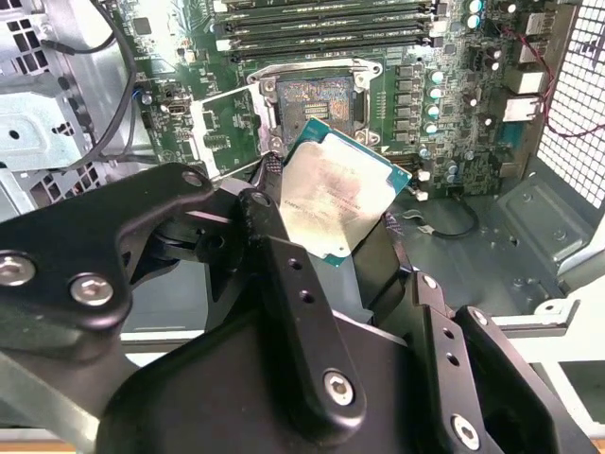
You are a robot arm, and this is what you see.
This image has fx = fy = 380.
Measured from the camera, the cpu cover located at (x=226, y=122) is 12.2 inches away.
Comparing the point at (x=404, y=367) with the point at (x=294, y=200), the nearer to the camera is the point at (x=404, y=367).
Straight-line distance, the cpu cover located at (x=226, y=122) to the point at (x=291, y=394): 10.9 inches.
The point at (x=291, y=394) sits 2.5 inches from the camera.
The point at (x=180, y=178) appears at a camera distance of 3.9 inches.
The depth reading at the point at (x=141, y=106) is 11.9 inches.
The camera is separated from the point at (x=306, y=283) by 3.2 inches.
